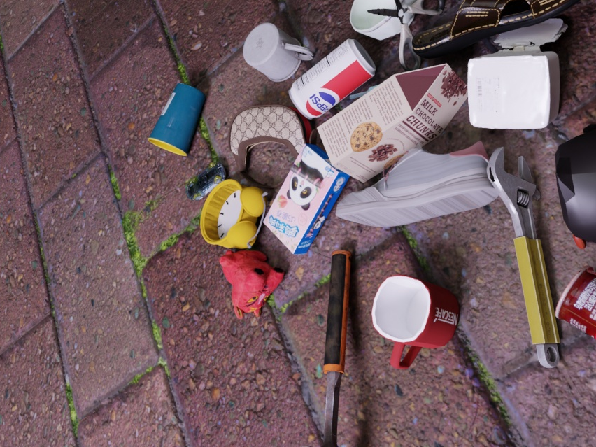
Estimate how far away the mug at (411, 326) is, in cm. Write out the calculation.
Edges: (405, 275), (405, 369)
Physical size ≈ 12.1 cm
Size in pixels = 369 - 275 = 94 px
Focal length ≈ 640 px
Distance from the camera = focal length × physical size / size in pixels = 640 × 12.1 / 94 = 82.4 cm
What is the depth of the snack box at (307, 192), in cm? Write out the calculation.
Edges: (328, 157), (281, 241)
Physical size ≈ 15.2 cm
Size in pixels = √((328 - 281)² + (241 - 157)²) = 96 px
Distance from the camera = focal length × physical size / size in pixels = 640 × 15.2 / 96 = 101.3 cm
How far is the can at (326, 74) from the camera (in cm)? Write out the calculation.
Edges: (295, 108), (367, 52)
Physical size ≈ 14.5 cm
Size in pixels = √((367 - 295)² + (108 - 52)²) = 91 px
Distance from the camera = focal length × physical size / size in pixels = 640 × 14.5 / 91 = 102.0 cm
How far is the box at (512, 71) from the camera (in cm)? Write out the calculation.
Edges: (519, 28), (519, 129)
Physical size ≈ 13.6 cm
Size in pixels = 129 - 28 = 101 px
Distance from the camera = focal length × physical size / size in pixels = 640 × 13.6 / 101 = 86.2 cm
